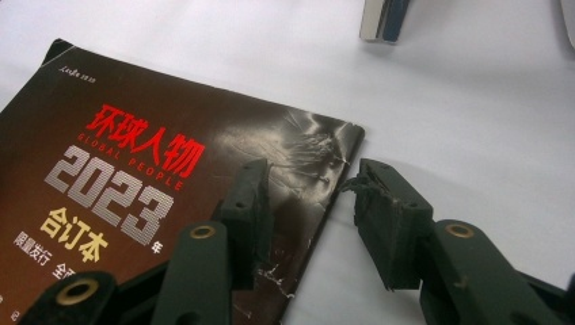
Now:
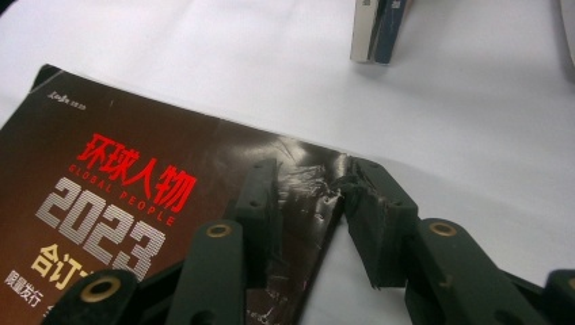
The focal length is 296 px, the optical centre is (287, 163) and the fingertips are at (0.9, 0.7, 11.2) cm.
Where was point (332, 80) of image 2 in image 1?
[341, 58]
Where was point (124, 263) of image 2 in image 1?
[132, 225]
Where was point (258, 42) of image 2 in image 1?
[268, 21]
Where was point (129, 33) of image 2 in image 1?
[139, 11]
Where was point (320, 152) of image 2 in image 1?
[327, 121]
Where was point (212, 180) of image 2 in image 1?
[220, 148]
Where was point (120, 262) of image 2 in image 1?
[128, 224]
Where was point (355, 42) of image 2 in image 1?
[365, 20]
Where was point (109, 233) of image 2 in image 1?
[117, 197]
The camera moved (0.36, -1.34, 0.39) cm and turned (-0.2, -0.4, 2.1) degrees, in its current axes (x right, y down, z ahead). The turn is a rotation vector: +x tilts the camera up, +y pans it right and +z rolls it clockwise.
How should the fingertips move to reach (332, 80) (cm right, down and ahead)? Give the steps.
Same point in image 1: (341, 58)
Lens distortion: small
Without the rotation = (341, 58) rotated by (0.2, 0.4, -2.1) degrees = (339, 55)
Parallax in y = 55 − 80 = -25 px
Pixels from centre = 55 − 163 = -108 px
Depth = (focal length × move down − pixels from centre × move ahead) ÷ parallax = (296 × (-1.34) − (-108) × 0.39) ÷ (-25) = (-396.64 − (-42.12)) ÷ (-25) = -354.52 ÷ (-25) = 14.2 cm
Right of the camera = (x − centre x) × depth ÷ focal length = (332 − 287) × 14.2 ÷ 296 = 2.2 cm
Down from the camera = (y − centre y) × depth ÷ focal length = (80 − 163) × 14.2 ÷ 296 = -4.0 cm
Offset = (right, down, depth) − fingertips = (2.2, -4.0, 14.2) − (0.9, 0.7, 11.2) = (1.3, -4.7, 3.0) cm
Between the fingers? no
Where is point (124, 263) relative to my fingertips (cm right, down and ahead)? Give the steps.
Same point in image 1: (132, 225)
Lens distortion: small
Without the rotation = (132, 225) rotated by (0.2, 0.4, -2.1) degrees = (137, 229)
Parallax in y = 229 − 263 = -34 px
Pixels from centre = 229 − 163 = 66 px
Depth = (focal length × move down − pixels from centre × move ahead) ÷ parallax = (296 × (-1.34) − 66 × 0.39) ÷ (-34) = (-396.64 − 25.74) ÷ (-34) = -422.38 ÷ (-34) = 12.4 cm
Right of the camera = (x − centre x) × depth ÷ focal length = (124 − 287) × 12.4 ÷ 296 = -6.8 cm
Down from the camera = (y − centre y) × depth ÷ focal length = (263 − 163) × 12.4 ÷ 296 = 4.2 cm
Offset = (right, down, depth) − fingertips = (-6.8, 4.2, 12.4) − (0.9, 0.7, 11.2) = (-7.7, 3.5, 1.2) cm
Between the fingers? no
